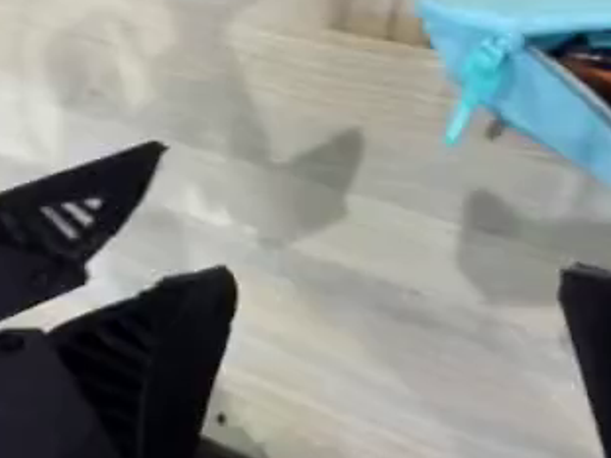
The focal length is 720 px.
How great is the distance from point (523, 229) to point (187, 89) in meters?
0.239

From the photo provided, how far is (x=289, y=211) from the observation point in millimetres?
458

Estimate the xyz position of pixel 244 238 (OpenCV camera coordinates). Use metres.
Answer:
(-0.039, 0.006, 0.477)

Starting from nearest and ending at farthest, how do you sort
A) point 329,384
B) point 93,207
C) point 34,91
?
1. point 93,207
2. point 329,384
3. point 34,91

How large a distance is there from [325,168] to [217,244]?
9.7 cm

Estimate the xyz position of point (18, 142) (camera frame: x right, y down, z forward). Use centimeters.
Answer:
(-21.3, -6.5, 56.9)

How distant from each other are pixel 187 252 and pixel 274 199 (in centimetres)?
7.9

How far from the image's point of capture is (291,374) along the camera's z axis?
471 mm

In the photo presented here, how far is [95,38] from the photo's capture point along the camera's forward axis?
0.521 m

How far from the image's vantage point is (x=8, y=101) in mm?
570

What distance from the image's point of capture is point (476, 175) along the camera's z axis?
1.294 feet

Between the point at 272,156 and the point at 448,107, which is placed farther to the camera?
the point at 272,156

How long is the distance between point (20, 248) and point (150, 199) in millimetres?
247

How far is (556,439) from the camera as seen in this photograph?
38.9 cm

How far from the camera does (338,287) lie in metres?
0.447

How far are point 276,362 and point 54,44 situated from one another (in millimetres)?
279

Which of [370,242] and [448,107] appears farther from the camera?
[370,242]

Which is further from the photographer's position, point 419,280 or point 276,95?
point 276,95

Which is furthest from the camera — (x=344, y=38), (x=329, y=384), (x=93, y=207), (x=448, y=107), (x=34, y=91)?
(x=34, y=91)

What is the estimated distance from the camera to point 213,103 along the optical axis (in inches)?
18.79

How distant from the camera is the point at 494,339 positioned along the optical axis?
0.400m

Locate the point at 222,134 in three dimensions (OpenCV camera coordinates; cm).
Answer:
(-5.2, -6.1, 47.6)

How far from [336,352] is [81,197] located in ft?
0.727
